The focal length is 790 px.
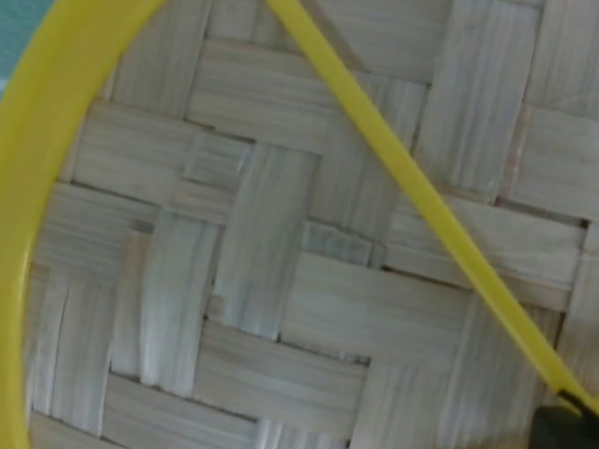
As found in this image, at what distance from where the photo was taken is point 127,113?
0.467 ft

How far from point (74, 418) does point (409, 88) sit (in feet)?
0.279

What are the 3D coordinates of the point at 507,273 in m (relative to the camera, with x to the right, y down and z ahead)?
(0.036, 0.009, 0.136)

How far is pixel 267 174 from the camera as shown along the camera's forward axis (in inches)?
5.49

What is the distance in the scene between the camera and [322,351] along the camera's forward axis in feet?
0.457

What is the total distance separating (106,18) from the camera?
0.139 metres

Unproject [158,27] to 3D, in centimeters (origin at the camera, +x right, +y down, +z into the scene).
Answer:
(-2.5, -3.4, 14.1)

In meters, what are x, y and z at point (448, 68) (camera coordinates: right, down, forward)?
(0.026, -0.027, 0.138)

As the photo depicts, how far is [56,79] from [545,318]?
0.094 meters

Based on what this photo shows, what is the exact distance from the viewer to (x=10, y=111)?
14.0 centimetres

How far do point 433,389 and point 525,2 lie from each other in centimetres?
6.9

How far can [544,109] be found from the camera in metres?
0.137

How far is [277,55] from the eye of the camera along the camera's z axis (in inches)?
5.46

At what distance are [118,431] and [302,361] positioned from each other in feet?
0.121

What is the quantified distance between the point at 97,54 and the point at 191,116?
19 mm

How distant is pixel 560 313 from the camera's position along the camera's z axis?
0.136 m

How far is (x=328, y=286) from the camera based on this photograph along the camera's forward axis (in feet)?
0.454

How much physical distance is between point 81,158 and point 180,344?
38mm
